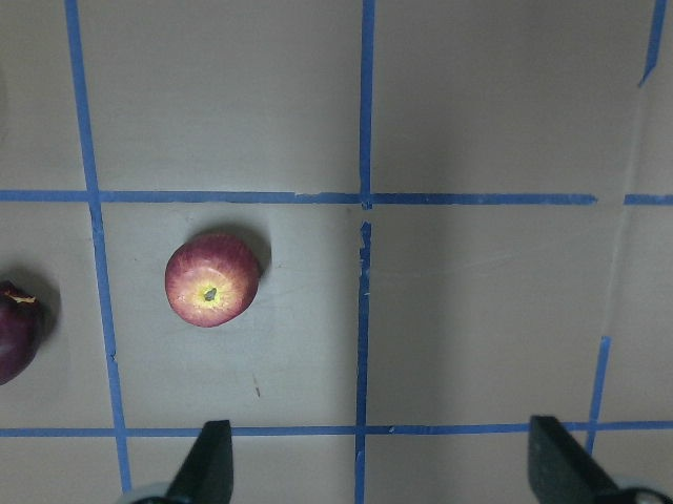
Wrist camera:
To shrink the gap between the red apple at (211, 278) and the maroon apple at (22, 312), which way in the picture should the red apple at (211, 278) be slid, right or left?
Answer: left
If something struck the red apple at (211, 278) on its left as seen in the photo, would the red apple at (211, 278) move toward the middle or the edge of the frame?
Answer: the middle
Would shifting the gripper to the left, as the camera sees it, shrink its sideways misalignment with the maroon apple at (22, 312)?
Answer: yes
